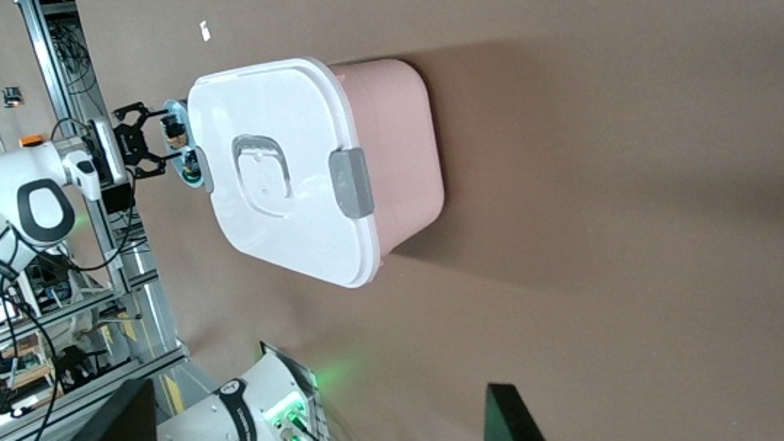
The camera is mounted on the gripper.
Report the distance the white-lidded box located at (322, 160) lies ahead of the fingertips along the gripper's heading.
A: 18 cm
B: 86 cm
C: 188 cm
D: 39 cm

D: 39 cm

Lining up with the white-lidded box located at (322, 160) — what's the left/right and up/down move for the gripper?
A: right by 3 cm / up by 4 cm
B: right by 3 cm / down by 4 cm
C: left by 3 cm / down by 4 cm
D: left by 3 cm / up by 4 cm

D: left by 3 cm / up by 4 cm

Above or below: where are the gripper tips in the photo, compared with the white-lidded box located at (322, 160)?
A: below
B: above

A: below

